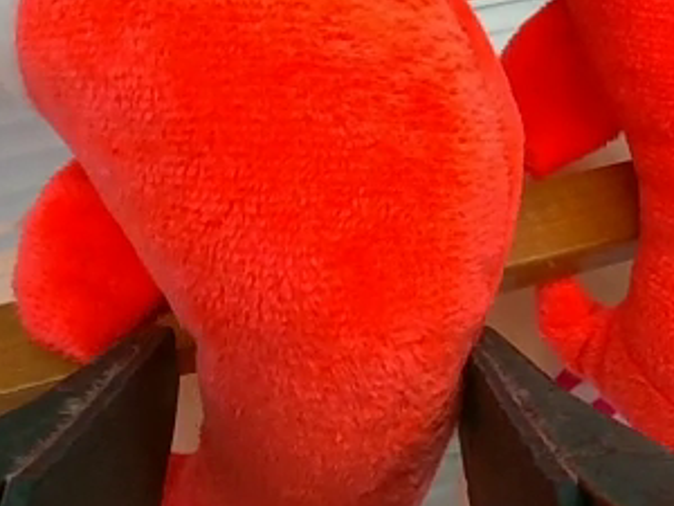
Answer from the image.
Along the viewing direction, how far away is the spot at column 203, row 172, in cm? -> 11.3cm from the camera.
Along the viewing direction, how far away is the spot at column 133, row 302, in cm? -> 15.3cm from the camera.
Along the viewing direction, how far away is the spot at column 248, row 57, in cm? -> 10.8cm from the camera.
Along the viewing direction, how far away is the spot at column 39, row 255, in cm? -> 15.7cm from the camera.
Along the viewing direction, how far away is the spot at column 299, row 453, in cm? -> 12.1cm from the camera.
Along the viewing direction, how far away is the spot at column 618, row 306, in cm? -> 17.1cm from the camera.
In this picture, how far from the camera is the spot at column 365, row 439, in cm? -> Looks like 12.0cm.
